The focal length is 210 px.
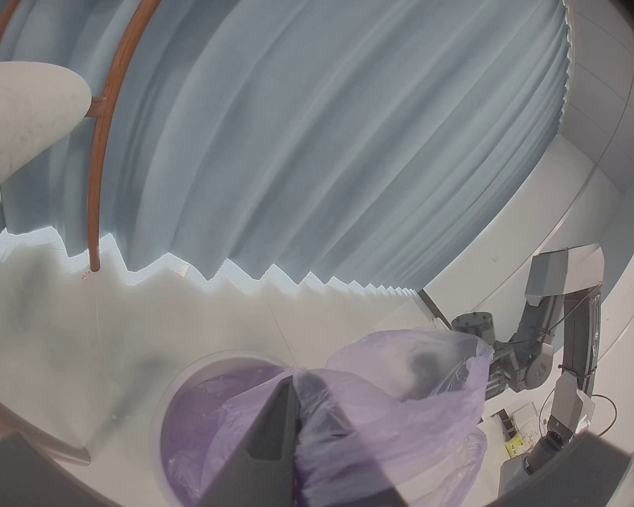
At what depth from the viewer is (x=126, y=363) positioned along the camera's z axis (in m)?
0.268

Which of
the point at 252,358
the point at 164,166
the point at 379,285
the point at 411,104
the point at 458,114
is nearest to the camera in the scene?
the point at 252,358

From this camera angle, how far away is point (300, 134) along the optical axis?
0.496 metres

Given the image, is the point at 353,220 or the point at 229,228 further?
the point at 353,220

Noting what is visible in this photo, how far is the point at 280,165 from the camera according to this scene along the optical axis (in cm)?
53.1

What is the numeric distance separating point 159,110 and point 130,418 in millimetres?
557

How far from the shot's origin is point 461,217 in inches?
51.66

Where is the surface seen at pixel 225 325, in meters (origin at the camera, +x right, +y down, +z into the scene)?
(-0.248, 0.195, 0.506)

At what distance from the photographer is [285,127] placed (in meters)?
0.379

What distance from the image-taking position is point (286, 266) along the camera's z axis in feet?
2.640

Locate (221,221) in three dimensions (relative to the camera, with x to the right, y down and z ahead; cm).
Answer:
(-23.1, -8.3, 47.0)

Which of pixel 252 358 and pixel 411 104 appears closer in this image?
pixel 252 358

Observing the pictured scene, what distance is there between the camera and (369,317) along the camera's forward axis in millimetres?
1091

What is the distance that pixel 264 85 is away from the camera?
0.347 m

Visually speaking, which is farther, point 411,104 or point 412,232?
point 412,232

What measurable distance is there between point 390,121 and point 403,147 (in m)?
0.090

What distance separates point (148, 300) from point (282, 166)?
492 millimetres

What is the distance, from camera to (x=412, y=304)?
1853 mm

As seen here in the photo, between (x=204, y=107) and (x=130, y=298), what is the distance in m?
0.452

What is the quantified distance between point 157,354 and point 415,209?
1097 millimetres

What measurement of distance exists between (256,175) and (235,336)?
1.350 feet

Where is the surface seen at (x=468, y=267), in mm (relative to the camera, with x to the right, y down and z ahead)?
(1684, 121, 2025)

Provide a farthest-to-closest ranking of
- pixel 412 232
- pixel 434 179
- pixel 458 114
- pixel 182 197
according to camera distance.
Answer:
1. pixel 412 232
2. pixel 434 179
3. pixel 458 114
4. pixel 182 197
